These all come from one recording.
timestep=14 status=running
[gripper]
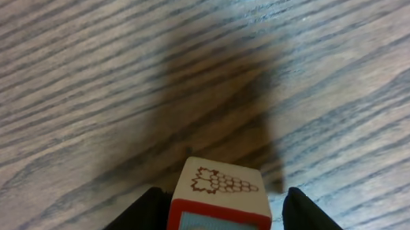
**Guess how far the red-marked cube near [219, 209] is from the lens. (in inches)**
approx. 2.9 inches

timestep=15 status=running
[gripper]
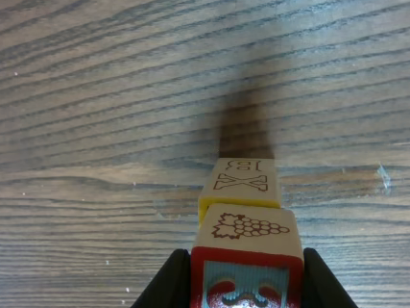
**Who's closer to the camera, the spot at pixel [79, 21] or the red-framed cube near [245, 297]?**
the red-framed cube near [245, 297]

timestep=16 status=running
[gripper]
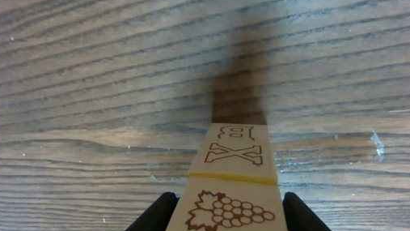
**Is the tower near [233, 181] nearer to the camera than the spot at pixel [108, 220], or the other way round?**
the tower near [233, 181]

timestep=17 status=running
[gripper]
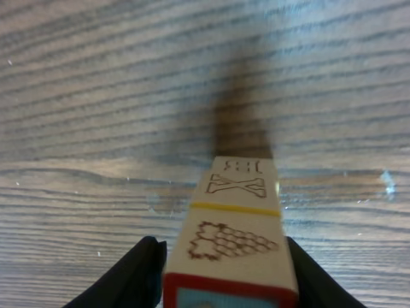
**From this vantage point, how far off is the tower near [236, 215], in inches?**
approx. 3.7 inches

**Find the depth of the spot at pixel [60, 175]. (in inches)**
approx. 6.4 inches

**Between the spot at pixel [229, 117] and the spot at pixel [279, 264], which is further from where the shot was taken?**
the spot at pixel [229, 117]

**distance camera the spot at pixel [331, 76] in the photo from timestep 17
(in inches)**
approx. 5.0 inches

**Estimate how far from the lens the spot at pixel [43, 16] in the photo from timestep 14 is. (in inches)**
approx. 3.8 inches

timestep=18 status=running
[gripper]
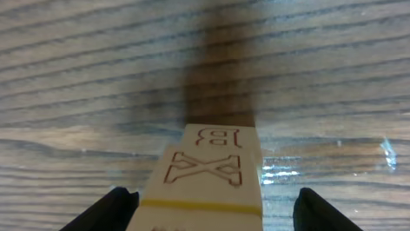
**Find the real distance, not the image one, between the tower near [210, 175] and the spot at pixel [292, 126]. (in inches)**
approx. 2.0 inches

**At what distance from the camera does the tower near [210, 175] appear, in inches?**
approx. 3.5 inches

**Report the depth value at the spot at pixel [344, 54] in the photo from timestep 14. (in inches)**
approx. 3.5 inches

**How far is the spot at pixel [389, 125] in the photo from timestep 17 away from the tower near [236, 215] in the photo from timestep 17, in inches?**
approx. 3.7 inches

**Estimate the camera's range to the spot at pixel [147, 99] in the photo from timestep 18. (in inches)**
approx. 4.9 inches

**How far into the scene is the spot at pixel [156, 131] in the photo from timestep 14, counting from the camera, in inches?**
approx. 4.0 inches

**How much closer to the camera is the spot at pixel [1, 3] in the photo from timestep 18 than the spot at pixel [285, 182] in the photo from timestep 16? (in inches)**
1.3 inches

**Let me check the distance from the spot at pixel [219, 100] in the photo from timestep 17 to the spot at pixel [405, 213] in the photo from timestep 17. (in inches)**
approx. 4.5 inches

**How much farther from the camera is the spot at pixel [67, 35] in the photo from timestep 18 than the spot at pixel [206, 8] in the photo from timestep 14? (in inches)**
1.1 inches

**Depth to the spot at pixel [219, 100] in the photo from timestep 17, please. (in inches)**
approx. 5.4 inches

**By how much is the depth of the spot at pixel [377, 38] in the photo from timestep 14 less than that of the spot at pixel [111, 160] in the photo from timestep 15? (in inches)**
3.8 inches

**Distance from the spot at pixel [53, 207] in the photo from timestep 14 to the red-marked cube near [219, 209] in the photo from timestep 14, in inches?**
approx. 3.2 inches

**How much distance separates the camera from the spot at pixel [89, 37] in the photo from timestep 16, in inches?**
approx. 5.6 inches

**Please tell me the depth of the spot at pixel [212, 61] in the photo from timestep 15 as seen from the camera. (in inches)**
approx. 6.2 inches

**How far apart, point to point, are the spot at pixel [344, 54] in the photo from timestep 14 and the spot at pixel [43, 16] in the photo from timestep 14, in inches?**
approx. 4.3 inches

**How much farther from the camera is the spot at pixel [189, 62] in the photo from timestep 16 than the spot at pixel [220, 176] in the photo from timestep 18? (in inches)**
1.9 inches

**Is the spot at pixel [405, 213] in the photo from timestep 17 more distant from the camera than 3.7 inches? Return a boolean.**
true

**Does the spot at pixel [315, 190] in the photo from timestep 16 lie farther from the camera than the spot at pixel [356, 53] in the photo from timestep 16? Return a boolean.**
true

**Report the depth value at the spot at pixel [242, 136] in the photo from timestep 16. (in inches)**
approx. 4.9 inches

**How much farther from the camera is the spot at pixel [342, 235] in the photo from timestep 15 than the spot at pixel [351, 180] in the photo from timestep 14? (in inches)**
2.8 inches

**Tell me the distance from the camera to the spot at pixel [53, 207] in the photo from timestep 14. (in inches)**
approx. 4.5 inches

